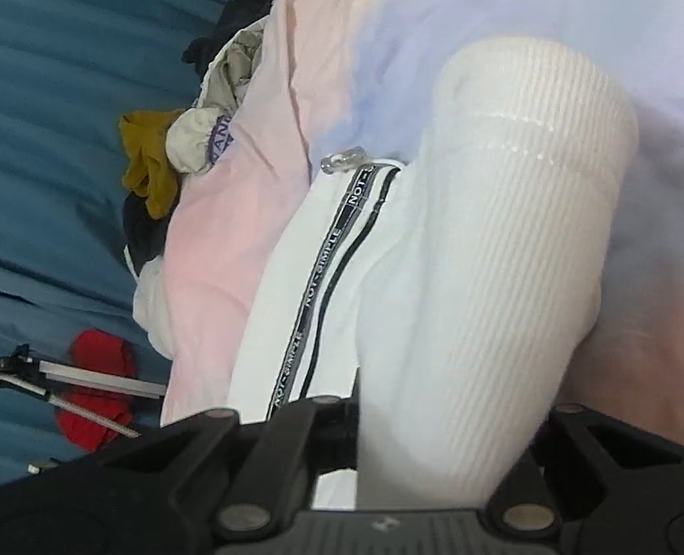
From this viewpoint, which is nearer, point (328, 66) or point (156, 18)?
point (328, 66)

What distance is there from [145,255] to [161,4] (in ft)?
2.518

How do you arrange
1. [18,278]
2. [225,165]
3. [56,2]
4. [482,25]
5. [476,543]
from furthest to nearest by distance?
[18,278]
[56,2]
[225,165]
[482,25]
[476,543]

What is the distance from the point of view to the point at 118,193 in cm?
137.0

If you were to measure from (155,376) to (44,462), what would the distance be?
24.50 inches

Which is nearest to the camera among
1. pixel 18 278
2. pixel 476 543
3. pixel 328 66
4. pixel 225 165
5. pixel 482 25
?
pixel 476 543

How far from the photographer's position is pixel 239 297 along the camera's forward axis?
36.5 cm

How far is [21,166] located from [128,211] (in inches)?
17.55

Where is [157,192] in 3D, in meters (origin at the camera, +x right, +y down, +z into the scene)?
(-0.423, -0.190, 1.043)

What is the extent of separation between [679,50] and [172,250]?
0.489m

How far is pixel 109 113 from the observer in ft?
4.249

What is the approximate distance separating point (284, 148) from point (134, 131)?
95.4 centimetres

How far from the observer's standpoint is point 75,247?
1.356 m

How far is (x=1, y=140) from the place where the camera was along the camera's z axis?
1181 millimetres

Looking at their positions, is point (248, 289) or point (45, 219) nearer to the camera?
point (248, 289)

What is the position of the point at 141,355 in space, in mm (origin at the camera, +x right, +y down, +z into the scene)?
(-668, 259, 1516)

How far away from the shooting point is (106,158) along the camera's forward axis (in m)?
1.329

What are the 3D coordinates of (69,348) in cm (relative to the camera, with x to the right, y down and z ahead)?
(-90.6, 23.7, 142.2)

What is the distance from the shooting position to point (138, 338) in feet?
4.917

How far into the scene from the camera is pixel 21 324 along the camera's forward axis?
1357mm

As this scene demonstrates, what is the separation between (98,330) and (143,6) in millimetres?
1025

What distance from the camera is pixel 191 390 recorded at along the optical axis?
17.12 inches

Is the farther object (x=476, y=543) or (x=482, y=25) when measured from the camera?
(x=482, y=25)
